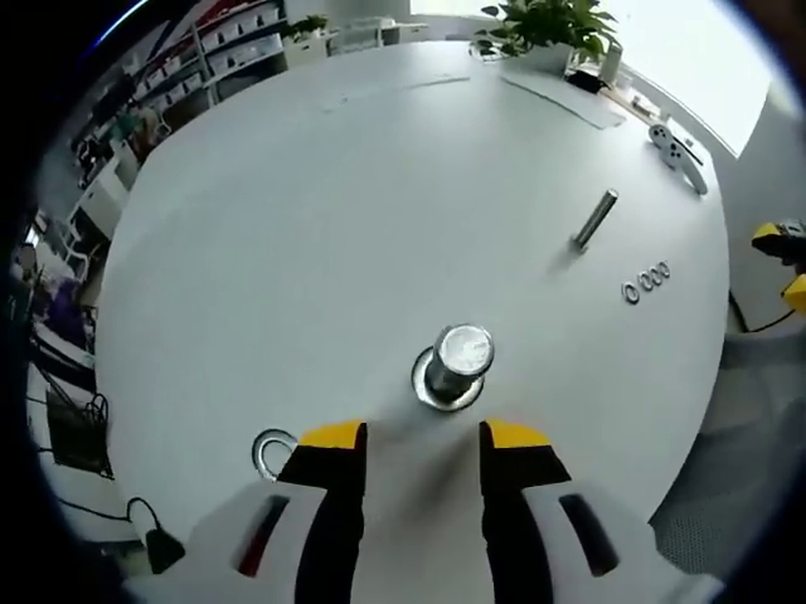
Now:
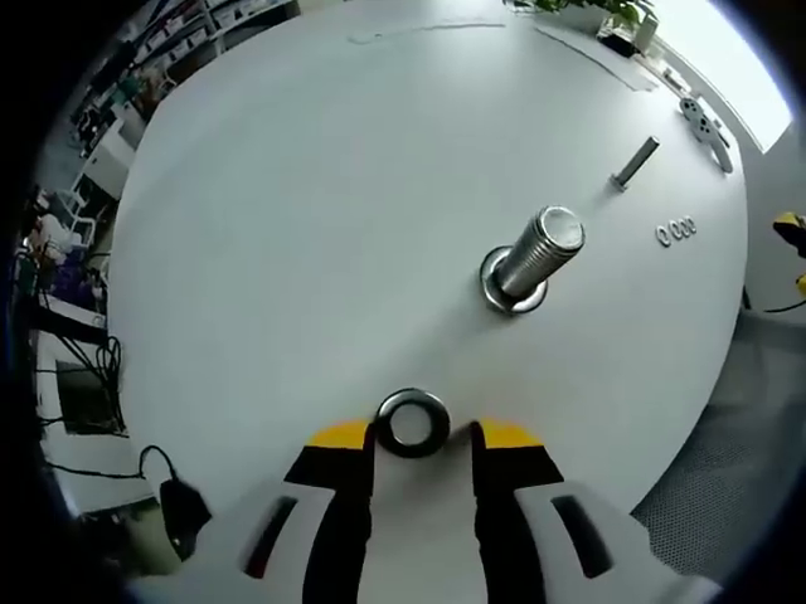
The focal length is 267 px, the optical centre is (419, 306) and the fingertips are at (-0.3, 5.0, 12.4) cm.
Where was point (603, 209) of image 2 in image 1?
[563, 274]
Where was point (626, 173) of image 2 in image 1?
[585, 233]
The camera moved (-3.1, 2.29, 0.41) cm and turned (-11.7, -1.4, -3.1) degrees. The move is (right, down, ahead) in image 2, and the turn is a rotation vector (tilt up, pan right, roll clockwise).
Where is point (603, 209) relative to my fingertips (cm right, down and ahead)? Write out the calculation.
Match in image 1: (563, 274)
Lens distortion: too large to triangulate
Estimated depth ≈ 15.5 cm
Right of the camera ≈ 13.8 cm
Down from the camera ≈ -7.2 cm
From the fingertips = (right, down, depth) − fingertips = (13.8, -7.2, 15.5) − (-0.3, 5.0, 12.4) = (14.1, -12.2, 3.1) cm
Is that point where the fingertips would close? no
